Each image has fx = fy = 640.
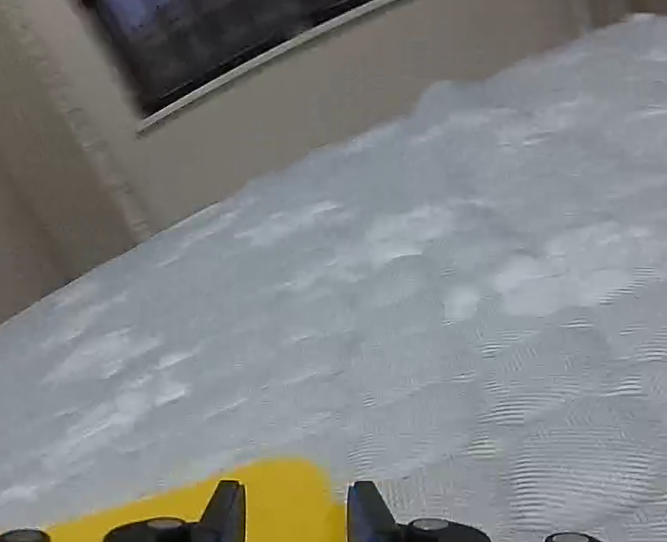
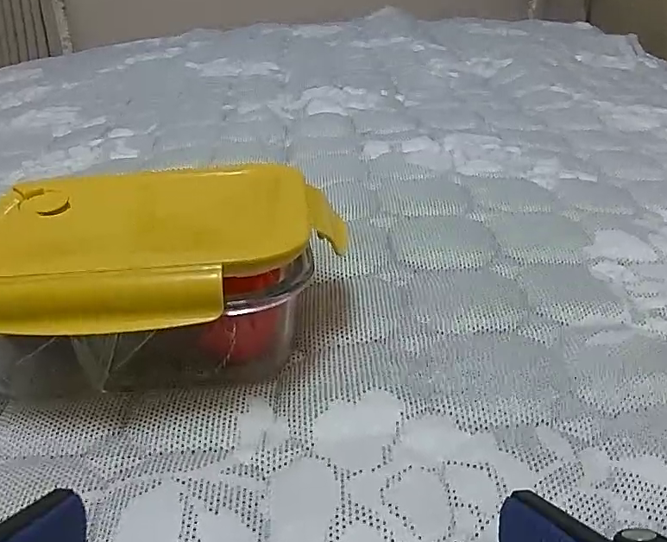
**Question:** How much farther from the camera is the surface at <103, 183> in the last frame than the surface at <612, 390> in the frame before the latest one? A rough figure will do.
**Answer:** 10 cm.

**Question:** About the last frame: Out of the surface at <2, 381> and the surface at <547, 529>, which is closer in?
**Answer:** The surface at <547, 529>.

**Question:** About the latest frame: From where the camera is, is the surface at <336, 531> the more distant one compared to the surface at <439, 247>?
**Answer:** No.

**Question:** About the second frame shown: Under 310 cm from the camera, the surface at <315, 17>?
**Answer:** Yes.

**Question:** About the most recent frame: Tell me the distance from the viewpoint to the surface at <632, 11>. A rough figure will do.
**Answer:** About 121 cm.

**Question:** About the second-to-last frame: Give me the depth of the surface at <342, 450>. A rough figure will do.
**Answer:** About 34 cm.

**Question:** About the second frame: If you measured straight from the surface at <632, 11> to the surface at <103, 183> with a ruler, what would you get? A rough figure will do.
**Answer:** About 125 cm.

